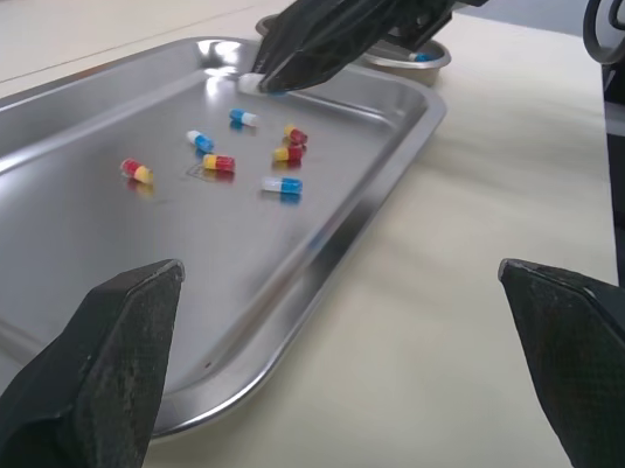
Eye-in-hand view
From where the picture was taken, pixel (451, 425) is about 148mm away.
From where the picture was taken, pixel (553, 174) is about 292mm away.
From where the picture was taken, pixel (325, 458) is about 135mm away.
